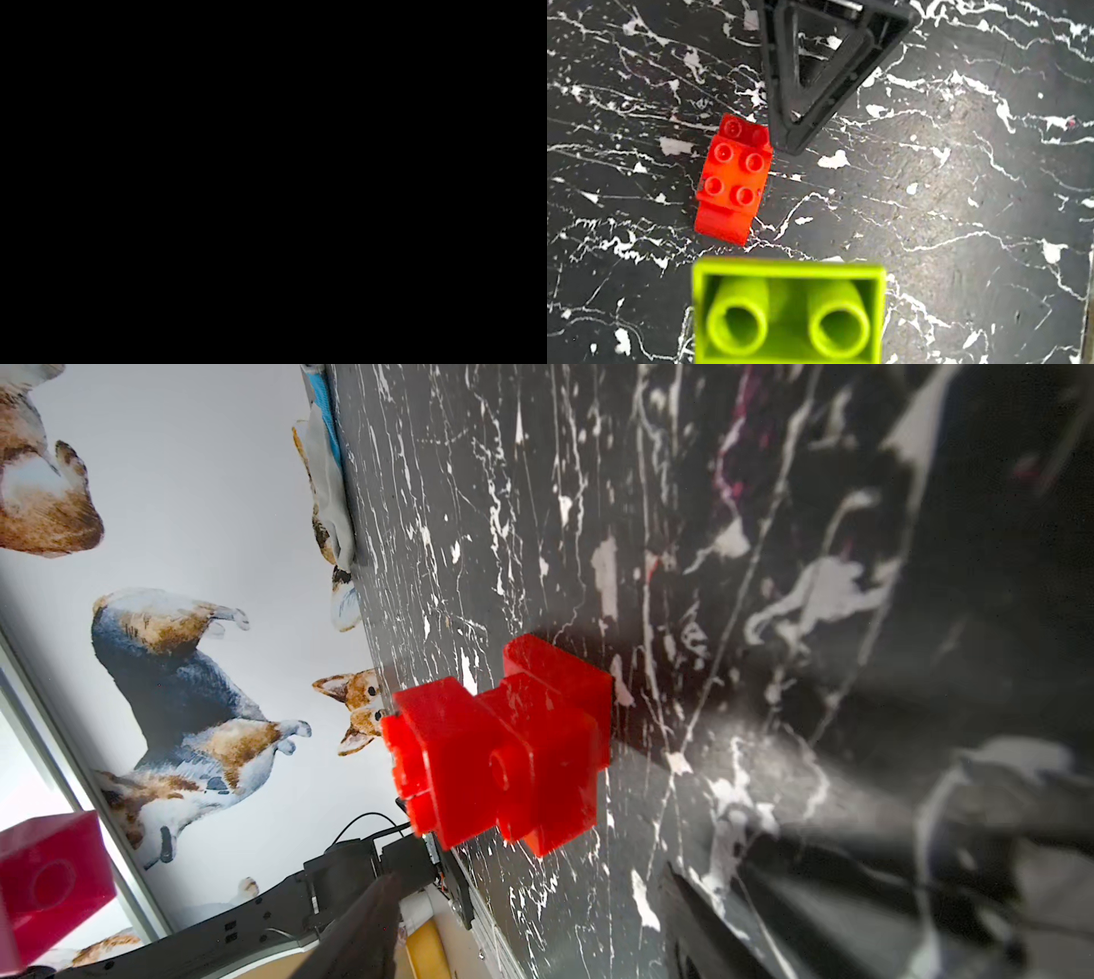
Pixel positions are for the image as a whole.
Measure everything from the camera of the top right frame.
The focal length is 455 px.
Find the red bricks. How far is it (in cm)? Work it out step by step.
Location: (735, 178)
Edges: (717, 238), (750, 122)
Apparent size = √((750 - 717)² + (238 - 122)²) = 121 px
Real size ≈ 6.6 cm
Depth = focal length × real size / apparent size = 455 × 6.6 / 121 = 24.8 cm
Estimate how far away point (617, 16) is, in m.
0.283
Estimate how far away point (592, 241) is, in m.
0.271
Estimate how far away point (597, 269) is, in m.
0.270
